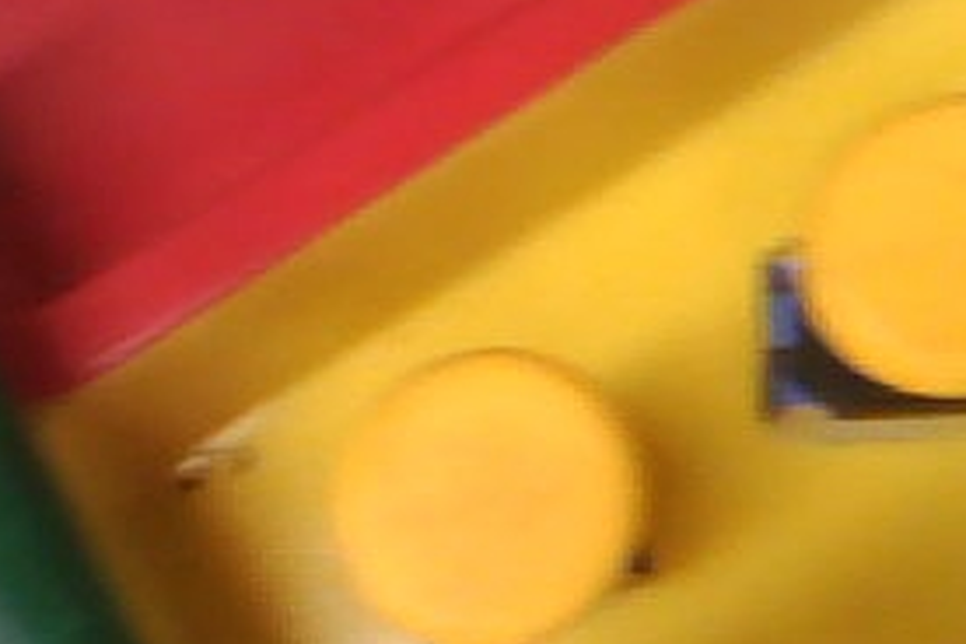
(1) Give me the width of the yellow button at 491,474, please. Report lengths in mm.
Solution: 37 millimeters
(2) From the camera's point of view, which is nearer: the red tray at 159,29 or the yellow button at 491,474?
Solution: the yellow button
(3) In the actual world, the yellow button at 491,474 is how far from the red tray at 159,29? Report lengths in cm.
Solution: 13.1 centimeters
